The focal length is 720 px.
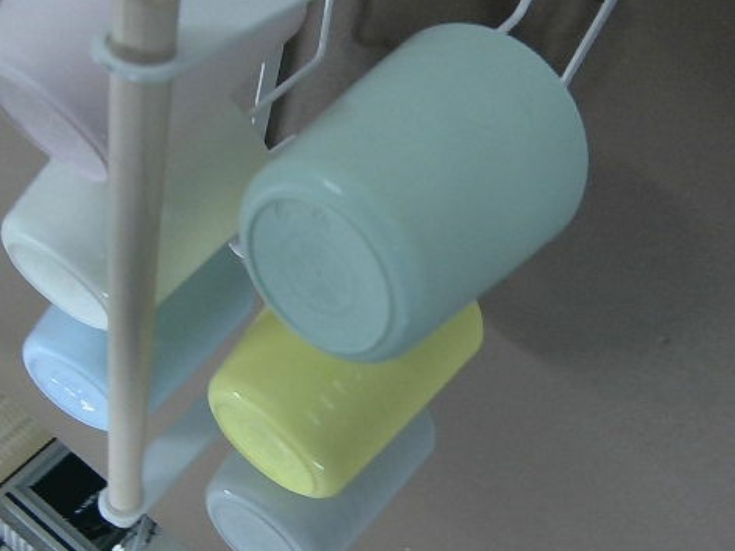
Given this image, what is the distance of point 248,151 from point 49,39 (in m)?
0.09

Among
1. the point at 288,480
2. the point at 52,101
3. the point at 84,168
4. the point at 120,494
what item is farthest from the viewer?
the point at 120,494

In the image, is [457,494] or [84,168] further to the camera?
[457,494]

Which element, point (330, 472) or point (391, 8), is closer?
point (330, 472)

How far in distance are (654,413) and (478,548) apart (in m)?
0.19

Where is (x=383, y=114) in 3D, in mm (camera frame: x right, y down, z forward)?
(4, -39, 179)

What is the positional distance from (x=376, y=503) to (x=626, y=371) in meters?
0.14

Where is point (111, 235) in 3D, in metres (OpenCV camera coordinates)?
(-0.068, -0.010, 0.190)

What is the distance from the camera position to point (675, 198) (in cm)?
28.8

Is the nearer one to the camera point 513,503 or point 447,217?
point 447,217

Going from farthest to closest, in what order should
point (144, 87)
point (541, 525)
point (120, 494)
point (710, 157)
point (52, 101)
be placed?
point (541, 525)
point (120, 494)
point (710, 157)
point (52, 101)
point (144, 87)

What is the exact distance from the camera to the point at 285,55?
1.151 ft

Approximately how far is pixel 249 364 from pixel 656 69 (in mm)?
180

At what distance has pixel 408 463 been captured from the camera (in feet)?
1.00

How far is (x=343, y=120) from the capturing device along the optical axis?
17.9cm

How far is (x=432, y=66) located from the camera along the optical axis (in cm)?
19.3

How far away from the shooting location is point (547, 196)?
0.20m

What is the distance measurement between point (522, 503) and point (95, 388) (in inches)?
10.52

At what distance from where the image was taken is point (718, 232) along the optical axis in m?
0.29

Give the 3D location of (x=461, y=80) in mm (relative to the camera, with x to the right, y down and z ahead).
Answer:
(24, -51, 190)

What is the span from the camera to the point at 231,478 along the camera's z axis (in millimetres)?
275

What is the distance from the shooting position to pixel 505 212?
18.5 centimetres

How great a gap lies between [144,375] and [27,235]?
0.06m
